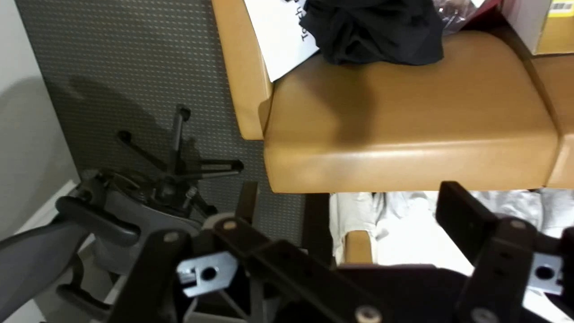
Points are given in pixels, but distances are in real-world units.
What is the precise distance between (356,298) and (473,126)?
69.5cm

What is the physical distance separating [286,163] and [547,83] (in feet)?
1.881

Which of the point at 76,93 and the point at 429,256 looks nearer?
the point at 429,256

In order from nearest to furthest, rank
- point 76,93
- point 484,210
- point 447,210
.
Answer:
1. point 484,210
2. point 447,210
3. point 76,93

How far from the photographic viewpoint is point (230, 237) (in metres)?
0.109

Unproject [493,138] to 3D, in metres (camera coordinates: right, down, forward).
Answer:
(0.402, -0.047, 0.646)

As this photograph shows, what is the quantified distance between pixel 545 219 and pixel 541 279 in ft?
3.789

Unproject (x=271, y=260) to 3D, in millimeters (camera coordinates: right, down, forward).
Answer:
(-5, 27, 89)

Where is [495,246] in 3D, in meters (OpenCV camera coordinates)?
(0.060, 0.024, 0.096)

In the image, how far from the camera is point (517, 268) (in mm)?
87

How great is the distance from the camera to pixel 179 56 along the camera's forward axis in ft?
4.657

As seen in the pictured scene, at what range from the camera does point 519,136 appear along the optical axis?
2.101ft

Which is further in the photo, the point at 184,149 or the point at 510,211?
the point at 184,149

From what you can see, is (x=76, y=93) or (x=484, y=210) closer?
(x=484, y=210)

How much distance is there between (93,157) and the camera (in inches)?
69.46

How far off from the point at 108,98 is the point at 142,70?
0.247 meters

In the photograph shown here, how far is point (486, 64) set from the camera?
0.753m

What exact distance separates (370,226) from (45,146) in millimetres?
1585

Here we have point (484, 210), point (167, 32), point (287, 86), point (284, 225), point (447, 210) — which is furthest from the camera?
point (284, 225)

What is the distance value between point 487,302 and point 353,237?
0.893 m

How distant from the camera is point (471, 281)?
0.259 feet

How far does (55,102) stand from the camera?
1610 mm

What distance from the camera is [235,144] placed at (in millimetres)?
1627
